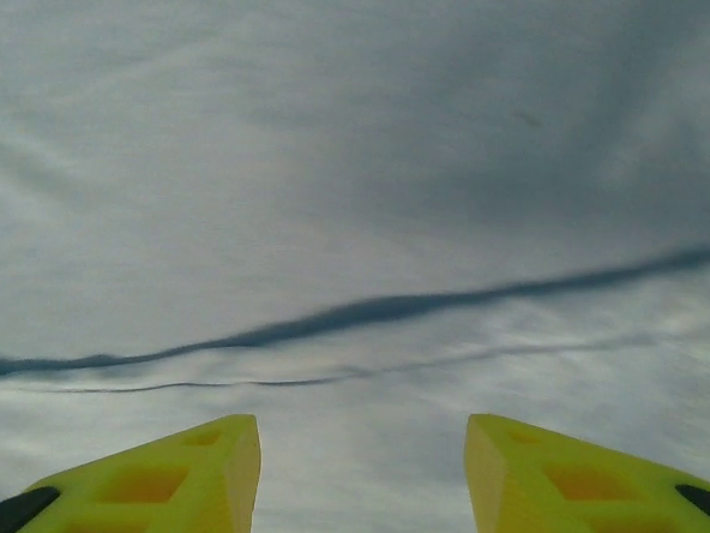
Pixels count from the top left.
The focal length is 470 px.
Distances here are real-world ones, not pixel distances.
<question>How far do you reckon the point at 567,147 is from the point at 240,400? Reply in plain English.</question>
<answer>A straight line from the point at 567,147 to the point at 240,400 would be 6.1 inches long.</answer>
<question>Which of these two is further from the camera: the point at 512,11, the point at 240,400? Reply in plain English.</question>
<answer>As for the point at 512,11 and the point at 240,400, the farther away is the point at 240,400.</answer>
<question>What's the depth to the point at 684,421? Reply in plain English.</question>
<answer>Relative to the camera, the point at 684,421 sits at a depth of 5.9 inches.</answer>
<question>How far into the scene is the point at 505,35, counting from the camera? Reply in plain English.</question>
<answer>The camera depth at the point at 505,35 is 6.3 inches.</answer>
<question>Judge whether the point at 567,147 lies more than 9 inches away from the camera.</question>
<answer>no</answer>
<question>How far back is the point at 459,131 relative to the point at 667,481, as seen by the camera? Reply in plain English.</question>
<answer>The difference in camera distance, the point at 459,131 minus the point at 667,481, is 4.0 inches.</answer>
